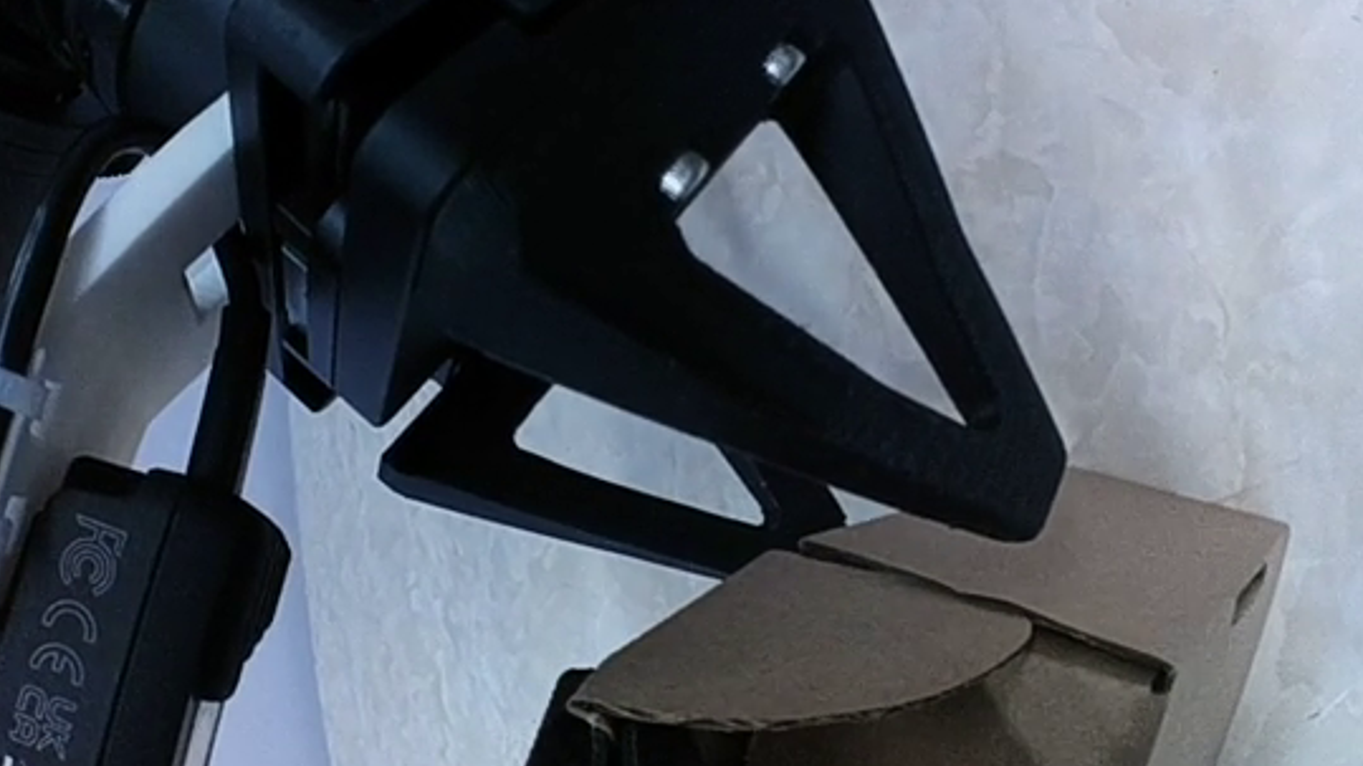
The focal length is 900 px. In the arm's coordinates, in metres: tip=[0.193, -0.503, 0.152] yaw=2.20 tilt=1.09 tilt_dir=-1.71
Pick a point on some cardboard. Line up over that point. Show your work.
Cardboard: at (914, 693)
Going straight down, the gripper lands at: (1114, 541)
Offset right in the picture ≈ 0.023 m, after correcting for the viewing angle (in raw pixels, the point is left of the landing spot)
Offset up in the picture ≈ -0.001 m
Picture right, in the arm's axes = (cos(yaw), sin(yaw)) = (cos(2.20), sin(2.20)) = (-0.589, 0.808)
Picture up, in the arm's axes = (-sin(yaw), cos(yaw)) = (-0.808, -0.589)
Move = offset right × picture right + offset up × picture up = 0.023 × (-0.589, 0.808) + (-0.001) × (-0.808, -0.589) = (-0.013, 0.019) m
New position = tip + move = (0.193, -0.503) + (-0.013, 0.019) = (0.180, -0.484) m
Distance to move = √((-0.013)² + 0.019²) = 0.023 m
Already lined up (within 0.02 m)? 0.023 ≥ 0.02, so no
